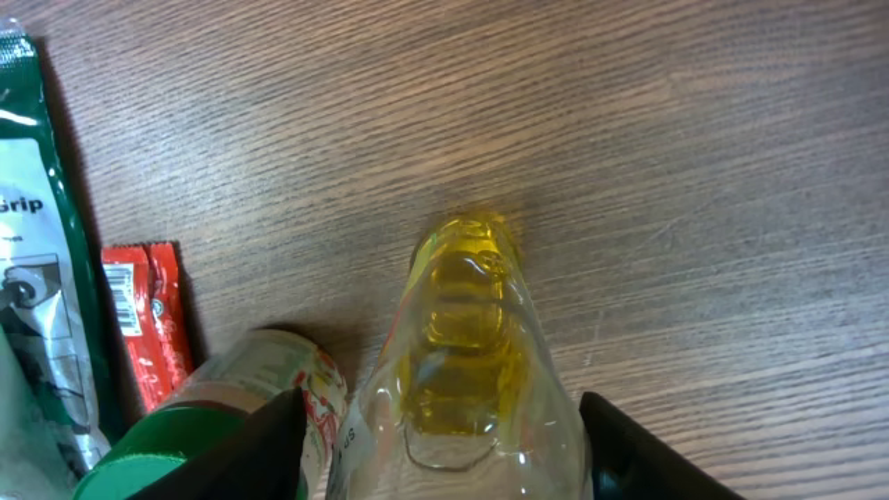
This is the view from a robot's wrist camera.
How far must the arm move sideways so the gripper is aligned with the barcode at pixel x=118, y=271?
6 in to the left.
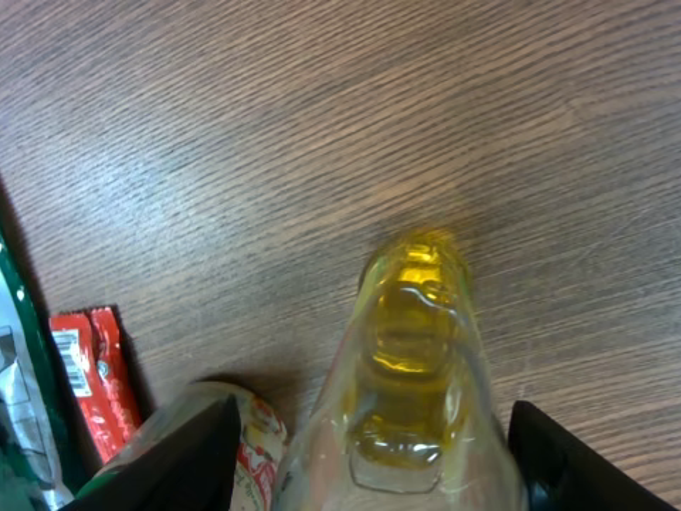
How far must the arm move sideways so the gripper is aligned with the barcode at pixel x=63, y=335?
6 in to the left.
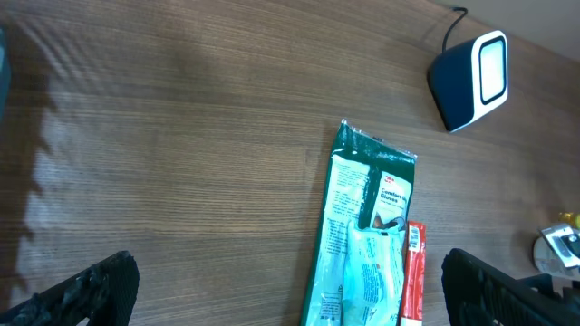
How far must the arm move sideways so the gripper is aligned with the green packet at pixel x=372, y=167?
4 in to the right.
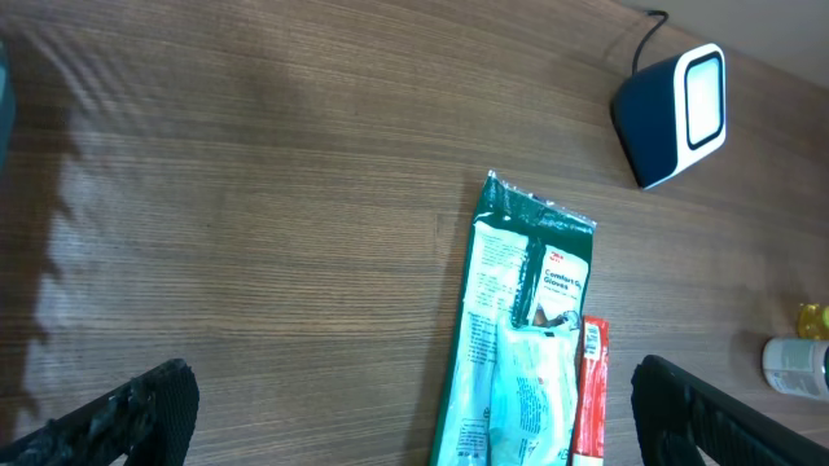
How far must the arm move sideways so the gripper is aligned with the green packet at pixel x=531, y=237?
4 in to the right.
